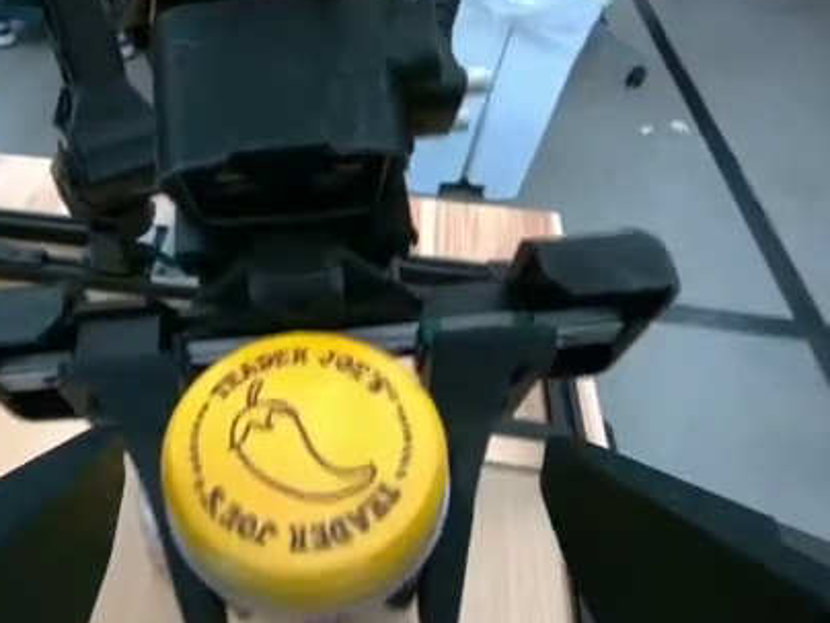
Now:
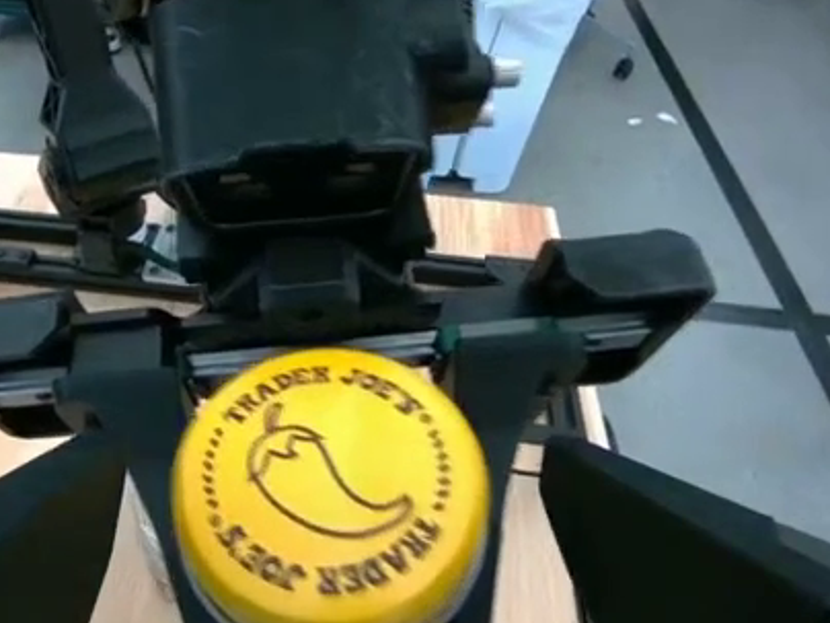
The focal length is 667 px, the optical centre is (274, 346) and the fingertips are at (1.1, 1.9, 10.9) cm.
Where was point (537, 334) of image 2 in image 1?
[512, 326]
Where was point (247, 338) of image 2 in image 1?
[240, 326]
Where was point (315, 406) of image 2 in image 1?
[293, 383]
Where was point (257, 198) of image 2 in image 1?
[248, 196]
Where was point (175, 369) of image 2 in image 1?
[172, 354]
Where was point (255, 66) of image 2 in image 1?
[246, 76]
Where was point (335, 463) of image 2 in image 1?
[308, 434]
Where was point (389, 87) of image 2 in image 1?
[365, 95]
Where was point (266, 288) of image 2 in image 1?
[256, 280]
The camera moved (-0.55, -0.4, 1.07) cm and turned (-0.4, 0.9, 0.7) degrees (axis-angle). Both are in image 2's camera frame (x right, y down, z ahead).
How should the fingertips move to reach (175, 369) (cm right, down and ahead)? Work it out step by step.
In image 1: (172, 354)
Lens distortion: small
Corrected for the turn = (172, 354) rotated by (0.4, -0.9, -0.7) degrees = (161, 351)
Shift in y = 351 - 369 = -18 px
Pixels from centre = 351 - 346 = 5 px
Depth = (focal length * move down - pixels from centre * move ahead) / shift = (667 * (-0.4) - 5 * 1.07) / (-18) = (-266.8 - 5.35) / (-18) = -272.15 / (-18) = 15.1 cm
Right of the camera = (x - centre x) * depth / focal length = (175 - 274) * 15.1 / 667 = -2.2 cm
Down from the camera = (y - centre y) * depth / focal length = (369 - 346) * 15.1 / 667 = 0.5 cm
From the fingertips = (right, down, depth) - fingertips = (-2.2, 0.5, 15.1) - (1.1, 1.9, 10.9) = (-3.3, -1.4, 4.2) cm
Is that point where the fingertips would close? no
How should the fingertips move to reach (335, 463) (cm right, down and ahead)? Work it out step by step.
In image 1: (308, 434)
Lens distortion: small
Corrected for the turn = (308, 434) rotated by (0.4, -0.9, -0.7) degrees = (299, 429)
Shift in x = 299 - 335 = -36 px
Pixels from centre = 299 - 274 = 25 px
Depth = (focal length * move right - pixels from centre * move ahead) / shift = (667 * (-0.55) - 25 * 1.07) / (-36) = (-366.85 - 26.75) / (-36) = -393.6 / (-36) = 10.9 cm
Right of the camera = (x - centre x) * depth / focal length = (335 - 274) * 10.9 / 667 = 1.0 cm
Down from the camera = (y - centre y) * depth / focal length = (463 - 346) * 10.9 / 667 = 1.9 cm
From the fingertips = (right, down, depth) - fingertips = (1.0, 1.9, 10.9) - (1.1, 1.9, 10.9) = (-0.1, 0.0, 0.0) cm
Is that point where the fingertips would close? yes
